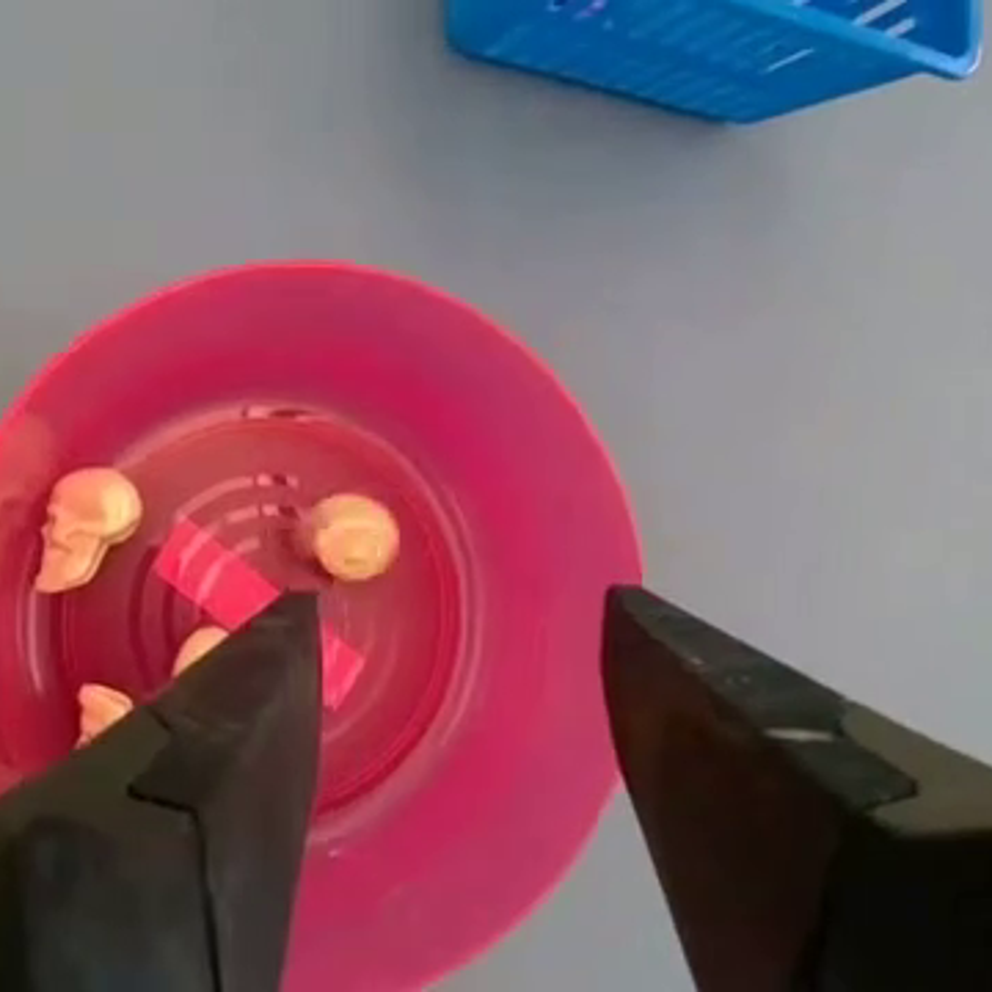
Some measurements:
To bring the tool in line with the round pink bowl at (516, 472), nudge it right.
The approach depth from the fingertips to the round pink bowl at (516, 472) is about 7.1 centimeters.
